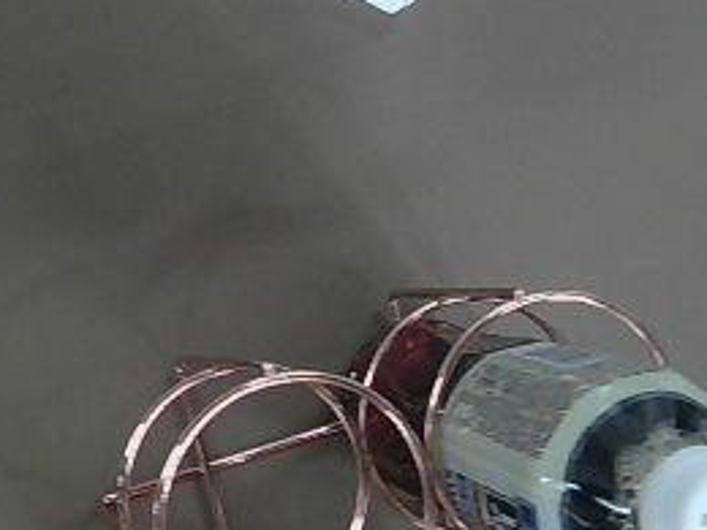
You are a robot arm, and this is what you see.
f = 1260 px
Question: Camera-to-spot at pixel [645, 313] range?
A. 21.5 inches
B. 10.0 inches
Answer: A.

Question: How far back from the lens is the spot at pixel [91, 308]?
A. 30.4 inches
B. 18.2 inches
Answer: B.

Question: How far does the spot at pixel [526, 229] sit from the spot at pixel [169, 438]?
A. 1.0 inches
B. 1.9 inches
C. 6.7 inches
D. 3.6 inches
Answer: C.

